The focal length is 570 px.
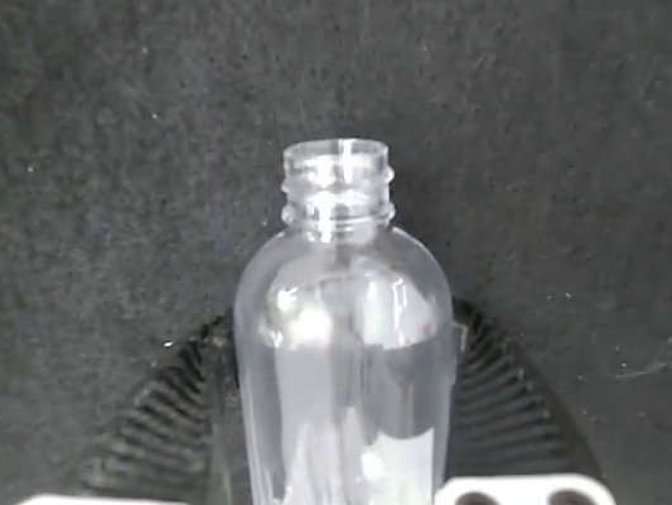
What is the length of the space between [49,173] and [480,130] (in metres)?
0.089

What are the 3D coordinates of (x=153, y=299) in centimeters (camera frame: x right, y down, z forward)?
(-4.1, 1.1, 12.9)

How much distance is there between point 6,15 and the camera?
0.108 metres

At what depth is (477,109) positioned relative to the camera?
0.115 metres

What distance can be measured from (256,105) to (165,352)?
0.201ft

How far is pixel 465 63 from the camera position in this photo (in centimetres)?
11.2

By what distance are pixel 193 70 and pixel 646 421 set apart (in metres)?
0.134

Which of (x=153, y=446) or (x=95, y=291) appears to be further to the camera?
(x=95, y=291)

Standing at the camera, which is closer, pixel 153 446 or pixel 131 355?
pixel 153 446

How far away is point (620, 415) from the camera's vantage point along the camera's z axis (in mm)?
142

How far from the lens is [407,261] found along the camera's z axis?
0.112m

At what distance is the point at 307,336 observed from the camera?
0.359ft

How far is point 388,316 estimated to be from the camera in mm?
109

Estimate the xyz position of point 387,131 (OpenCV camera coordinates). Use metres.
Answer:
(0.011, -0.025, 0.116)

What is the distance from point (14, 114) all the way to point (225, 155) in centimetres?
4.2

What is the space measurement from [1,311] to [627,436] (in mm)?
153

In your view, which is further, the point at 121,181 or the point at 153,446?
the point at 121,181

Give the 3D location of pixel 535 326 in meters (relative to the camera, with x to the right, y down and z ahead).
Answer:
(0.046, 0.017, 0.132)

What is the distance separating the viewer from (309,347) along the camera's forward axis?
4.31 inches

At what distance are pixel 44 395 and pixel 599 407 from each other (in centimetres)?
13.4

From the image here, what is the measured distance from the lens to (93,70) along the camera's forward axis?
11.2cm
